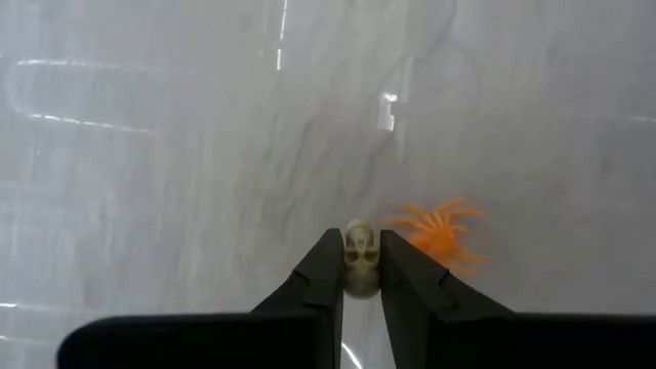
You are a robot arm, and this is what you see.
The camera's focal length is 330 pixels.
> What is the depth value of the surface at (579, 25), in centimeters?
11.0cm
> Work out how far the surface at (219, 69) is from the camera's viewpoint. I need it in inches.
4.6in
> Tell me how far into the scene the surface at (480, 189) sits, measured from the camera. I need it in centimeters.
11.6cm
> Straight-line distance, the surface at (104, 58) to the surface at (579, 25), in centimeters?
16.5cm
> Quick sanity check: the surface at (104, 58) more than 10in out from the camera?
no
